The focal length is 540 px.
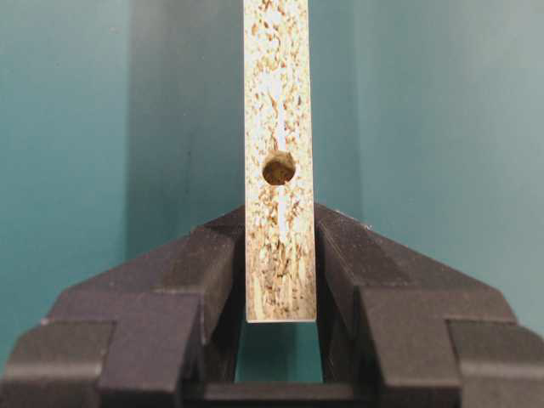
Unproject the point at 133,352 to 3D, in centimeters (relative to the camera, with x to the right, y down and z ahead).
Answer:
(-1.8, 2.1, 7.4)

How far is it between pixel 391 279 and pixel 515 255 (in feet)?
0.320

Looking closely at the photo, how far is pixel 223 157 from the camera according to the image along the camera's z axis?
0.582 feet

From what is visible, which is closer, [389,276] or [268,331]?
[389,276]

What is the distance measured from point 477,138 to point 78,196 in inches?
5.19

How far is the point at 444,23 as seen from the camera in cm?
18.2

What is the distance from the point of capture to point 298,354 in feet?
0.552

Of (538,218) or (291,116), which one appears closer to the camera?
(291,116)

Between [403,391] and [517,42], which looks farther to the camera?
[517,42]

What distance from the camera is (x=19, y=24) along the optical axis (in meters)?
0.185

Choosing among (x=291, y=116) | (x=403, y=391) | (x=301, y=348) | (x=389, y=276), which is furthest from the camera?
(x=301, y=348)

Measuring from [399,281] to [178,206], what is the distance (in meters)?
0.099

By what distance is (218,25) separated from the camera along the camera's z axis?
7.24 inches

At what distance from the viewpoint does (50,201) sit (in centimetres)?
17.7

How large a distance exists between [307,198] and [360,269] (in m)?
0.044

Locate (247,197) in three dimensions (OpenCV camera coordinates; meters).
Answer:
(-0.004, -0.001, 0.143)

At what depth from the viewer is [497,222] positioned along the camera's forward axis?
0.566ft

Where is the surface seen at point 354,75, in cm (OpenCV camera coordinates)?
(3.1, -4.2, 18.1)

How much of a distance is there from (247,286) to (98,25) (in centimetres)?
11.2

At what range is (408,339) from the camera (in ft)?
0.251

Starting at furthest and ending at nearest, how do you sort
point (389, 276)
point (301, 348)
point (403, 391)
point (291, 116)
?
point (301, 348), point (291, 116), point (389, 276), point (403, 391)

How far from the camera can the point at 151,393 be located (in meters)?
0.068

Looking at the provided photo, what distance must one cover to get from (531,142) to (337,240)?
9.3 centimetres
